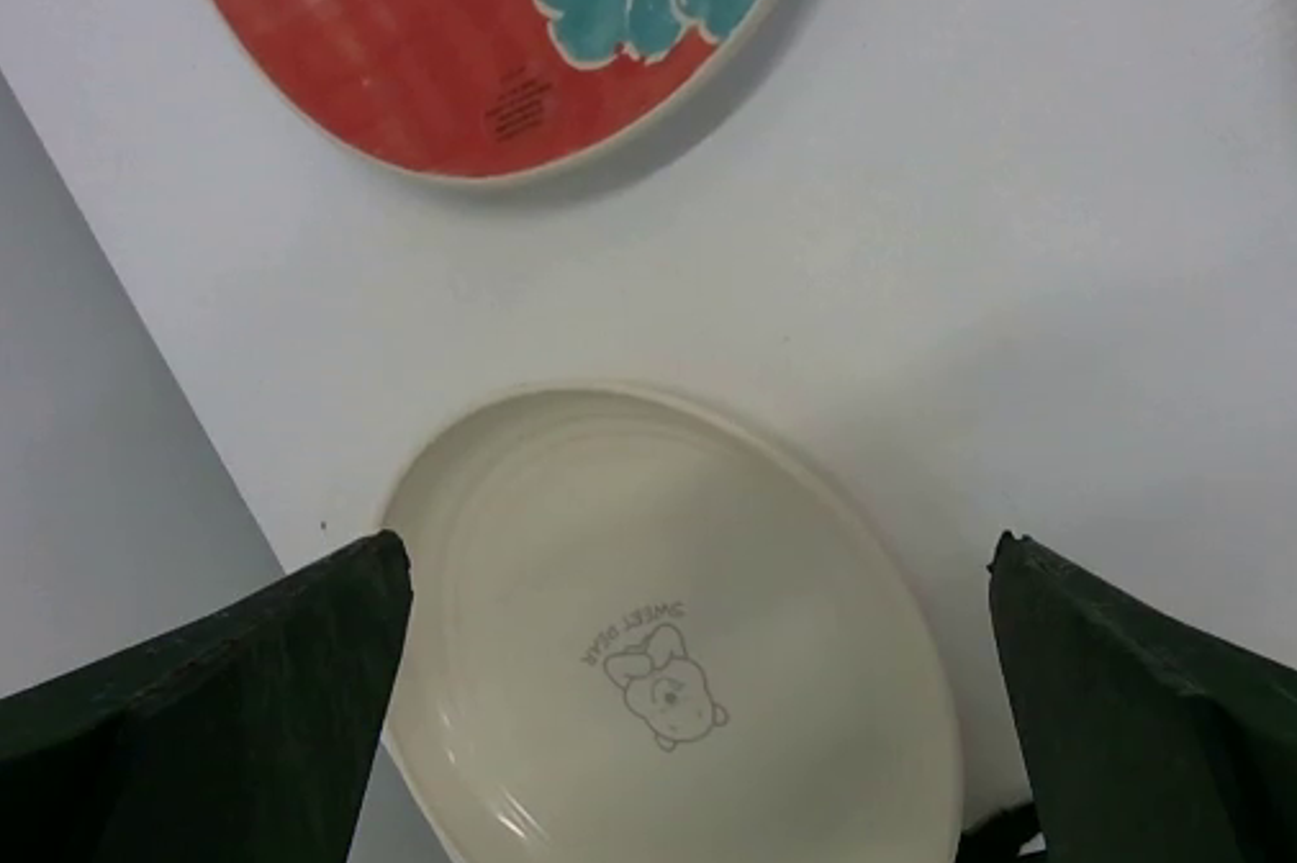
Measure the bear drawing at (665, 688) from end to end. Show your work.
Actual size ≈ 3.3 cm
Edge pixels: (639, 644), (693, 737)
Size in pixels = √((693 - 639)² + (737 - 644)²) = 108 px
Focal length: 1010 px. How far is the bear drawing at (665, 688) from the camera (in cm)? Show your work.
Depth = focal length × actual size / size in pixels = 1010 × 3.3 / 108 = 30.9 cm
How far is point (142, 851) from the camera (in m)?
0.08
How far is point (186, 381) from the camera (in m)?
0.37
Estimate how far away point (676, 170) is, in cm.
26.1
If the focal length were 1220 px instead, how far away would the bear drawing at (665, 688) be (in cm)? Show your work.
Depth = focal length × actual size / size in pixels = 1220 × 3.3 / 108 = 37.3 cm
